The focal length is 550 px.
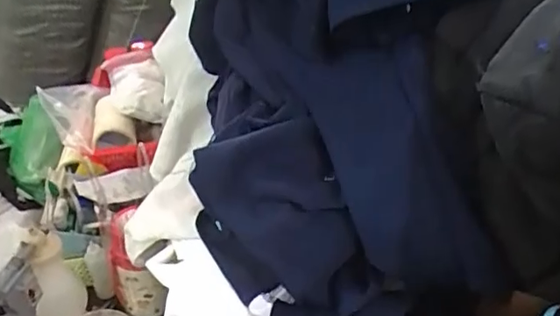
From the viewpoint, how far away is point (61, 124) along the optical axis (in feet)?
4.089

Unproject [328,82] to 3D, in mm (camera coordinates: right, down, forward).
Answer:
(42, -67, 497)

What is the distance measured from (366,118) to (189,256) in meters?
0.245

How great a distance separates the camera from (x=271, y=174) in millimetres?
495

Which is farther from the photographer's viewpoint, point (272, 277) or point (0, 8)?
point (0, 8)

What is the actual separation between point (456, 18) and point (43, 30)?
245.5 centimetres

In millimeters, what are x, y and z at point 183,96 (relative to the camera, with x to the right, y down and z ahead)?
(-143, -91, 816)

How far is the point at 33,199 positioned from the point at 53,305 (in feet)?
1.830

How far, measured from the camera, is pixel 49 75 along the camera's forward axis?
2.622 m

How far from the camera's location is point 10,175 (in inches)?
57.57

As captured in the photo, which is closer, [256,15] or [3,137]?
[256,15]

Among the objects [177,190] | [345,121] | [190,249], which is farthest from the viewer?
[177,190]

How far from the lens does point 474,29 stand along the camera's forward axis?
0.477m

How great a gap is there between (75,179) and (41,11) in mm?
1665

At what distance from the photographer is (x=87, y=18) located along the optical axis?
8.088 feet

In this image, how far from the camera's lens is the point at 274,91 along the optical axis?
1.832 feet

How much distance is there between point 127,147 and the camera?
122.0 cm

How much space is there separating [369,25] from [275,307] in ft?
0.911

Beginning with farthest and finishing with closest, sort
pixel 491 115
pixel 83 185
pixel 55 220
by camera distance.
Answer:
pixel 83 185, pixel 55 220, pixel 491 115

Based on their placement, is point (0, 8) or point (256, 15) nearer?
point (256, 15)

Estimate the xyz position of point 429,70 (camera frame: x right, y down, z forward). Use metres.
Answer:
(0.141, -0.082, 0.536)

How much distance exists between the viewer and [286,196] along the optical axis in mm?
498

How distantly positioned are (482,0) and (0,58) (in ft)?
8.667
